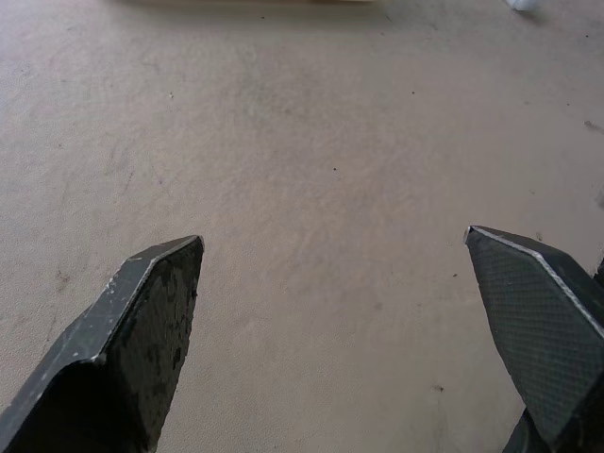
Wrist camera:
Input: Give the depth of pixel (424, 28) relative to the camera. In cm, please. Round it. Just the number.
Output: 26
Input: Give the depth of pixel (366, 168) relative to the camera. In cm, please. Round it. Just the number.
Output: 18
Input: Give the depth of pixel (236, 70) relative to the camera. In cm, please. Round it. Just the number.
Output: 19
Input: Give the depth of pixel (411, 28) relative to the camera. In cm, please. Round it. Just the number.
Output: 25
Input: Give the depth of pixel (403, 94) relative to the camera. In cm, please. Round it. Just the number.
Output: 21
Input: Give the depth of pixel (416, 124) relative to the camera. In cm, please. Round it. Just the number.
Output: 20
